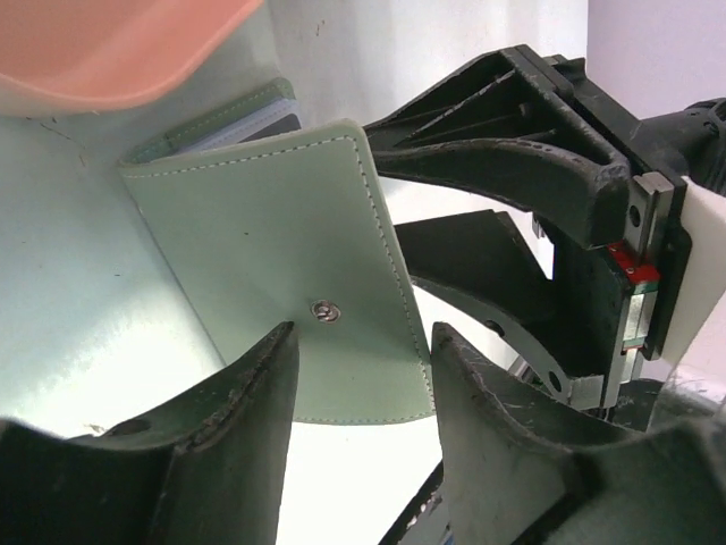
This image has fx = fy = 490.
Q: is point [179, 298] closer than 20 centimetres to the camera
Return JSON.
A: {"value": true}
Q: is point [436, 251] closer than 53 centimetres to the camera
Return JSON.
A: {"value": true}
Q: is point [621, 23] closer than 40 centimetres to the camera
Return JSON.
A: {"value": false}
